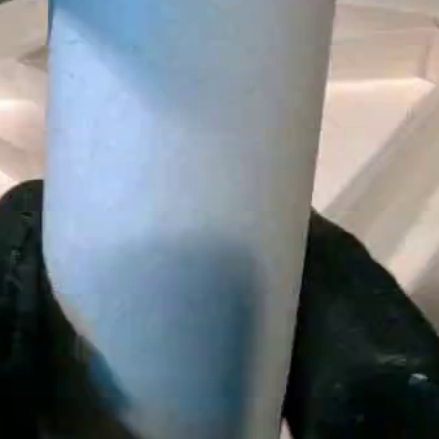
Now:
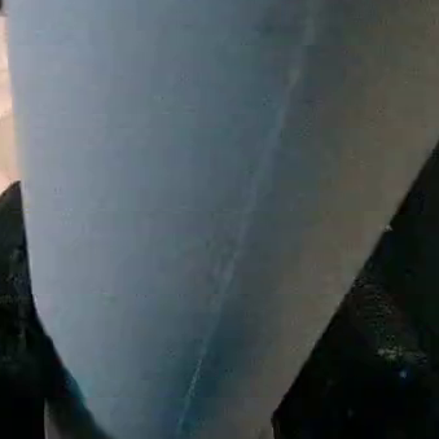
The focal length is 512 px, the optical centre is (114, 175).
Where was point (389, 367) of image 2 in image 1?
on the gripper
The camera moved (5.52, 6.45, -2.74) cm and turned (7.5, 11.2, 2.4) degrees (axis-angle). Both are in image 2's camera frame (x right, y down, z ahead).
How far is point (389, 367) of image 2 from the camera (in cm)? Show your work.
Same point in image 1: it moves with the camera, so can't triangulate
Depth by eye ≈ 6.3 cm
